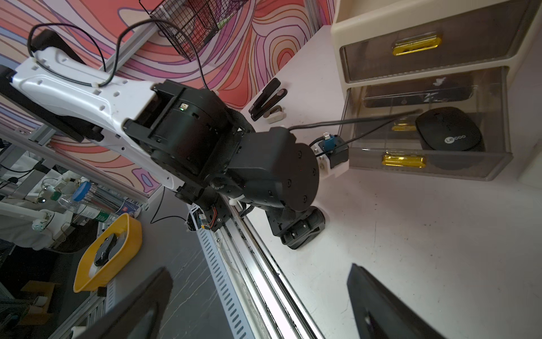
[INFO] viewer distance to the spot at pixel x=322, y=59: 70.0 centimeters.
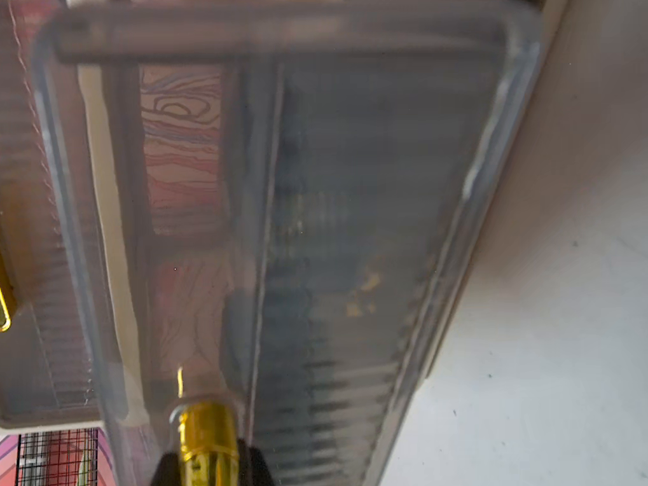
[INFO] viewer distance to the spot at pixel x=79, y=349: 16.9 centimeters.
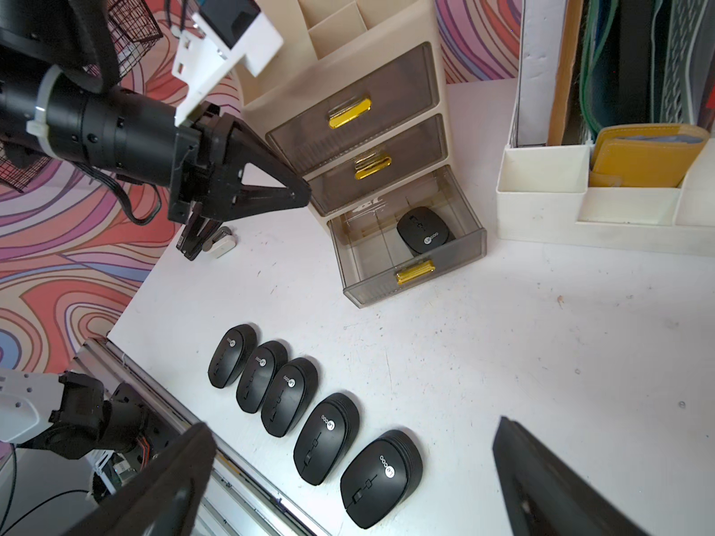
[INFO] viewer distance to the spot at pixel x=397, y=257: 46.1 centimeters.
